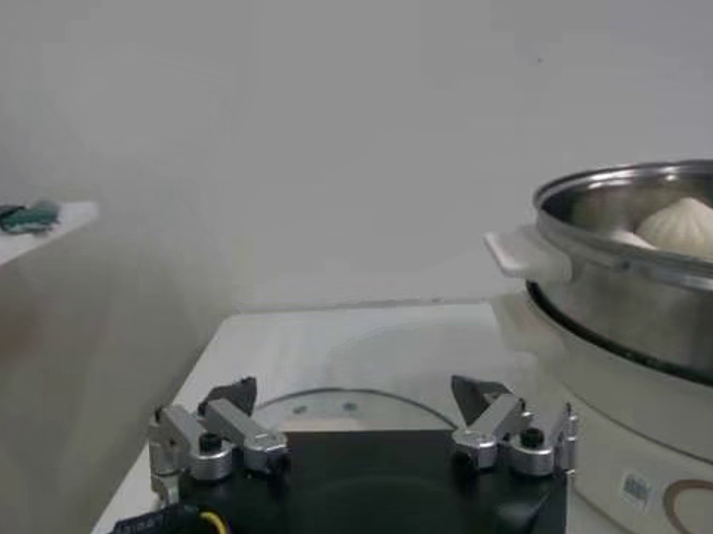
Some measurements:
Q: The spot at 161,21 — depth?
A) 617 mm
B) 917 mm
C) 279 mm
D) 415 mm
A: A)
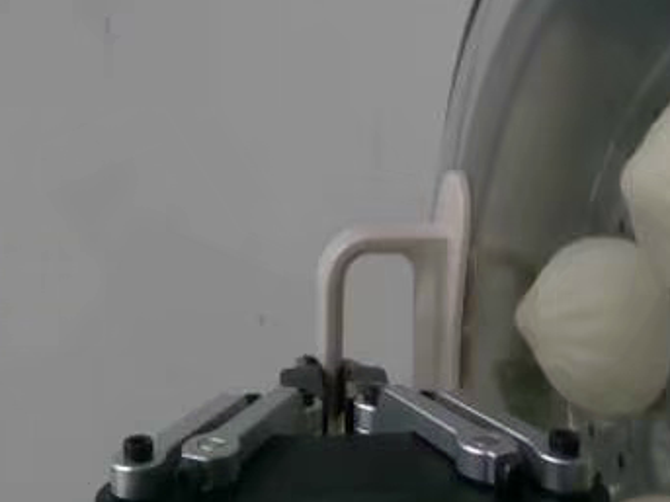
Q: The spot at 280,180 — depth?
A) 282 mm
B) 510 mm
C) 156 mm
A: B)
